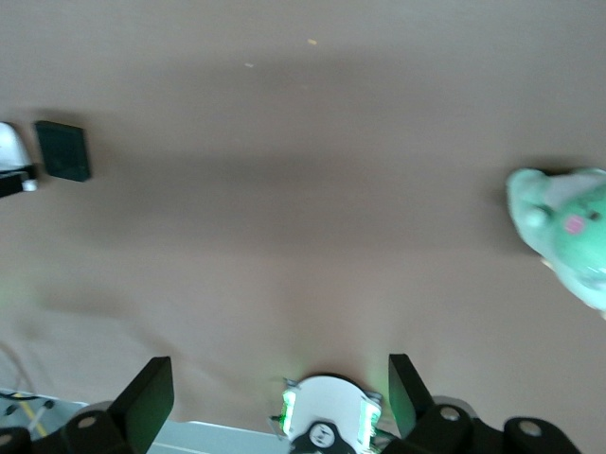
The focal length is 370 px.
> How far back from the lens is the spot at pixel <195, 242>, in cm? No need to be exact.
60 cm
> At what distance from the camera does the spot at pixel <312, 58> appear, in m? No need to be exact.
0.43 m
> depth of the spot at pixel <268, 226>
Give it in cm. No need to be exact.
55 cm
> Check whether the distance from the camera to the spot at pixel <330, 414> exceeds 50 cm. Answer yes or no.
Yes
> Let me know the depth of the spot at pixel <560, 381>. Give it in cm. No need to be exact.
58 cm
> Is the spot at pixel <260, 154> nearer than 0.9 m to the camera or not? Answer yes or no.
Yes
